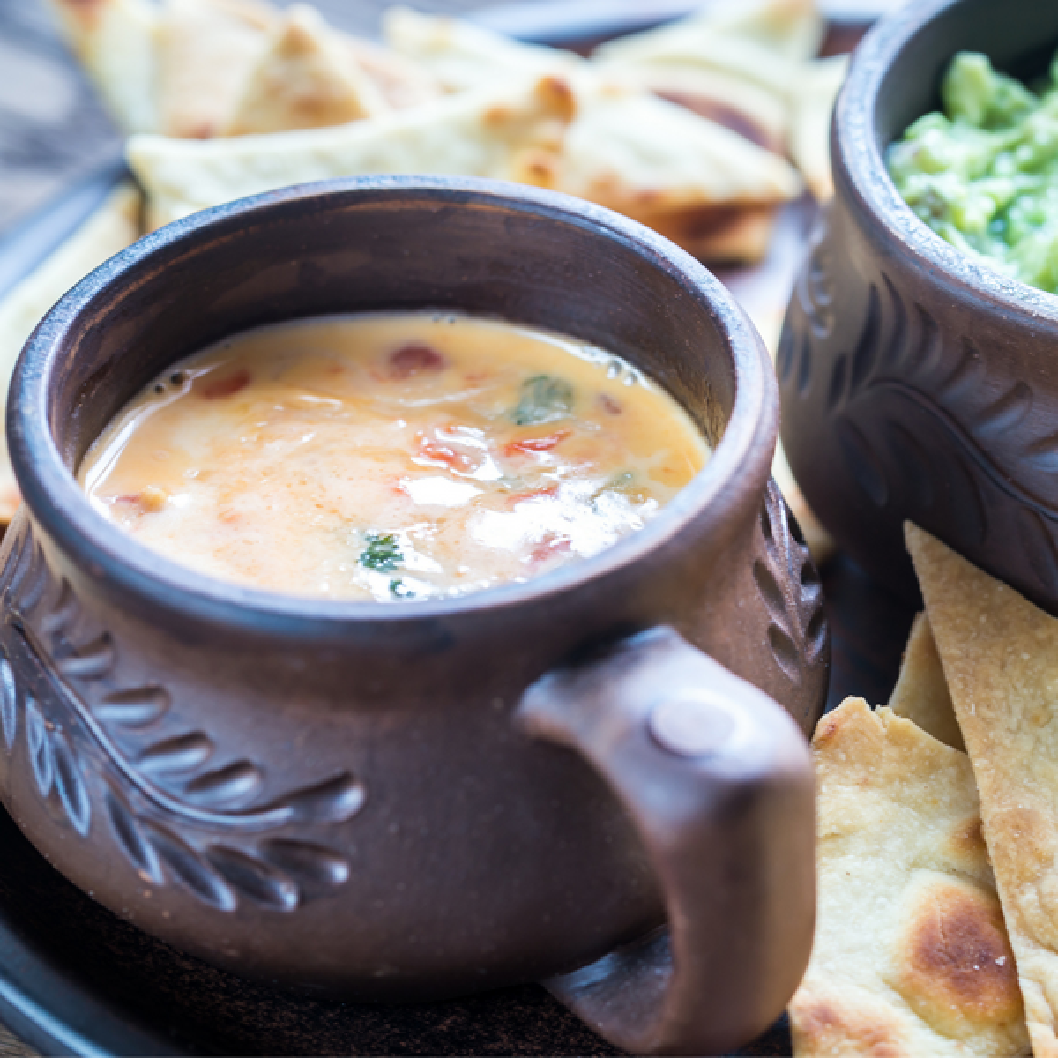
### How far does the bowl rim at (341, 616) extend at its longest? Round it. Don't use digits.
Four inches

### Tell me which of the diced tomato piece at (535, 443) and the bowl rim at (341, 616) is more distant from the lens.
The diced tomato piece

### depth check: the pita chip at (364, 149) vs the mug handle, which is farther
The pita chip

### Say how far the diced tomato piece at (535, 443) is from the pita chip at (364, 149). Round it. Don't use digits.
Five inches

